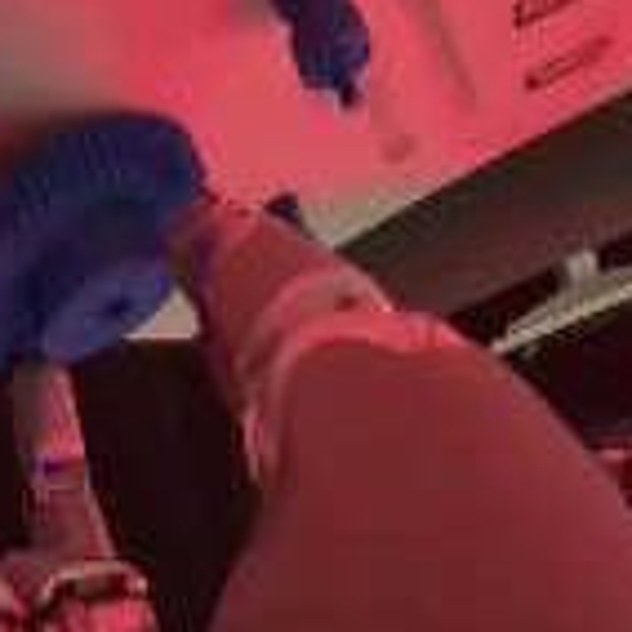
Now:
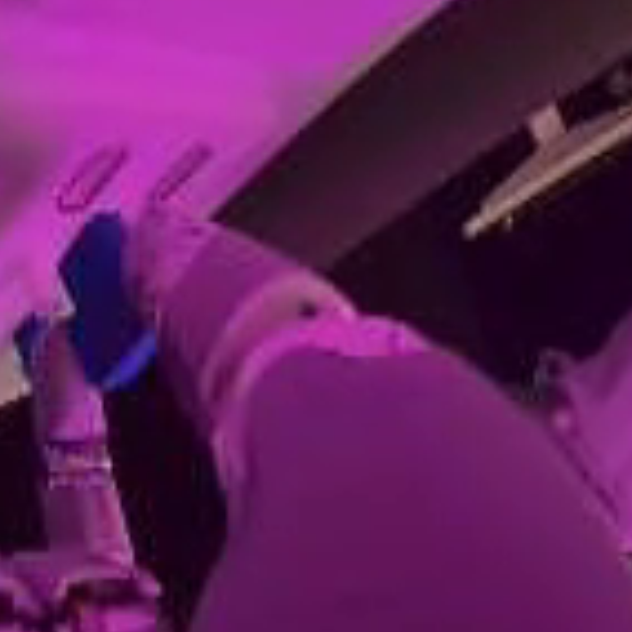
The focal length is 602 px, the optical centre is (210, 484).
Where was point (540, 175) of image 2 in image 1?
[568, 311]
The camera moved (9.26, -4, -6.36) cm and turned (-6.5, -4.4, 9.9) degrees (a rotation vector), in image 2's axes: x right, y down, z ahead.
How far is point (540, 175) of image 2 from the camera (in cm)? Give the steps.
Same point in image 1: (568, 311)
Lens distortion: too large to triangulate
Depth by eye ≈ 119.2 cm
